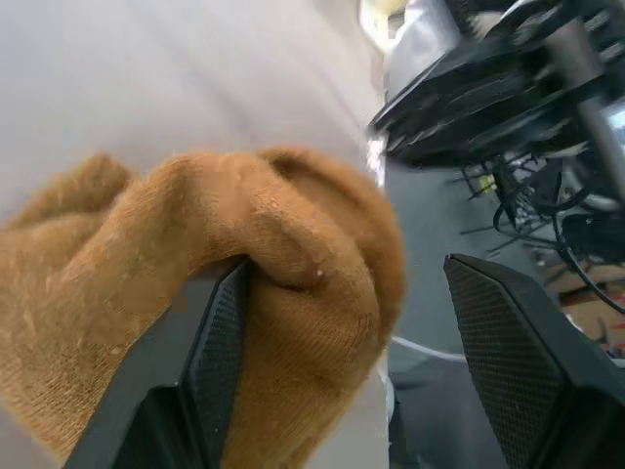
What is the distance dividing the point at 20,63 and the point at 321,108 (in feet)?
0.508

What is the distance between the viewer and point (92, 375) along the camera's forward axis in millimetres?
77

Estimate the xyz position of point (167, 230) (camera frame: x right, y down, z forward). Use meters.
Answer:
(-0.035, -0.002, 0.094)

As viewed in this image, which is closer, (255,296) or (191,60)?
(255,296)

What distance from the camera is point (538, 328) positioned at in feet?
0.216

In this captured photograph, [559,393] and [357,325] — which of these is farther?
[357,325]

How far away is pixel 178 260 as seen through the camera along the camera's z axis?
92 mm

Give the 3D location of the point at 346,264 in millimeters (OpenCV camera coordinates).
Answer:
(7, 6, 85)

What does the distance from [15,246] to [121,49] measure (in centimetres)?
8.8

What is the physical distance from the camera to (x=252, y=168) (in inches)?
3.81

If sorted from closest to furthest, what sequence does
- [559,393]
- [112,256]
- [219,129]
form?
[559,393]
[112,256]
[219,129]

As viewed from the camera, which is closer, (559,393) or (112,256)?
(559,393)

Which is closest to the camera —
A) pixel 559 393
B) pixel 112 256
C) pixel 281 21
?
pixel 559 393

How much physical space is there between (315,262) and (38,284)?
0.057m

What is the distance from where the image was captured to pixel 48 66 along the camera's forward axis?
0.368 feet

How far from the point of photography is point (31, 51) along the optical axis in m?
0.110

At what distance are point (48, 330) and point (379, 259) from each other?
2.96 inches

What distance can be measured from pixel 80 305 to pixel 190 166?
42 millimetres

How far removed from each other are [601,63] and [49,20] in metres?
0.172

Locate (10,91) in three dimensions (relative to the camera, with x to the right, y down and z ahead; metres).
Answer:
(-0.080, -0.039, 0.101)

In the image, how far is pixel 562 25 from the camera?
0.117 meters

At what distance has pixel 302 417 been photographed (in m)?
0.090

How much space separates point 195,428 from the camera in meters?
0.062
